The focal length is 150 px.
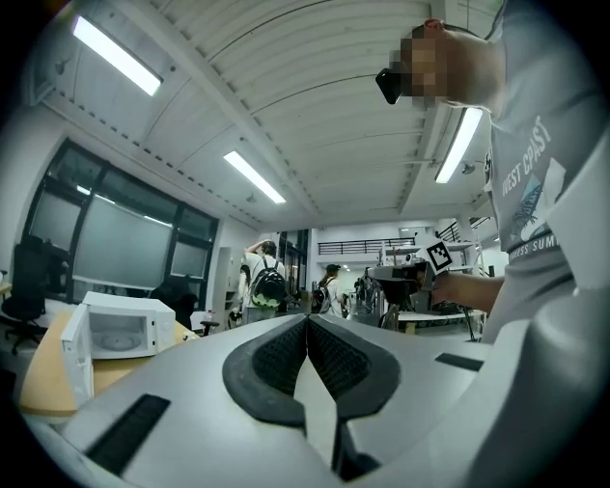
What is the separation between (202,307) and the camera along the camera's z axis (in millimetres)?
2685

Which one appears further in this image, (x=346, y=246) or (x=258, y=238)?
(x=346, y=246)

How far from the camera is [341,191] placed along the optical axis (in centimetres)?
258.2

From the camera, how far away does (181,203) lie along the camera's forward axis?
8.113ft

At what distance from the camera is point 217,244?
303.0cm

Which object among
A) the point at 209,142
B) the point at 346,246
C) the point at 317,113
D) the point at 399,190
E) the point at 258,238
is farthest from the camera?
the point at 346,246

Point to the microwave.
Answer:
(117, 330)

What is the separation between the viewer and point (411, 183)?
1973 millimetres

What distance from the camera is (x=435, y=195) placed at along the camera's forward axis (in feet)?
7.486

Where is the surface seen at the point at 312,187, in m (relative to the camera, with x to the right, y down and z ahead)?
(0.129, -1.019, 2.544)

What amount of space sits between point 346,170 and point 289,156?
88.0 centimetres

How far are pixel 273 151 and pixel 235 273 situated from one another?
2320 millimetres

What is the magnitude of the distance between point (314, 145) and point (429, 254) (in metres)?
1.928

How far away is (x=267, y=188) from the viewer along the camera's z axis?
203.1 centimetres

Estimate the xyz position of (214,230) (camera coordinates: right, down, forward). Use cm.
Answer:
(-215.1, -34.3, 317.9)

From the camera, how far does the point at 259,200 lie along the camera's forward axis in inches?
118.34

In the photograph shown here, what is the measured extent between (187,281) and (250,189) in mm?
2263
